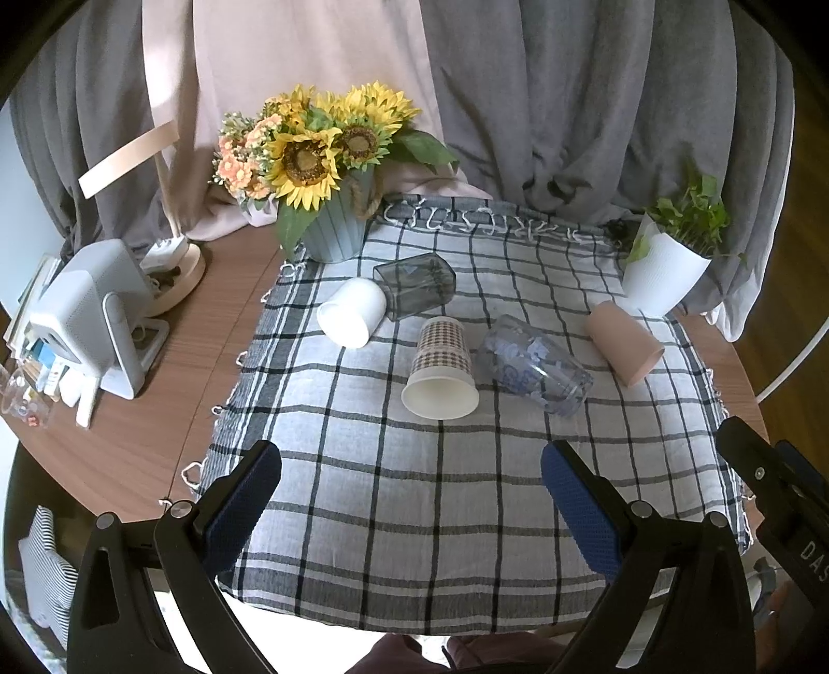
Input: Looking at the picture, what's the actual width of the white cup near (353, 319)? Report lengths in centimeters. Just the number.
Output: 8.7
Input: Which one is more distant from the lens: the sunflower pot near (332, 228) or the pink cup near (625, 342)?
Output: sunflower pot
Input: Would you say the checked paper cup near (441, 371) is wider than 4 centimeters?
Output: yes
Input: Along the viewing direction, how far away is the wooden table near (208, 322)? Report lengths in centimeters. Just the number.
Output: 41.7
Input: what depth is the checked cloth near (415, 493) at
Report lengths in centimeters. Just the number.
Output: 28.5
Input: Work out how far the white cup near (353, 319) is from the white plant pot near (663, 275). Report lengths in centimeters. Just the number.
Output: 47.8
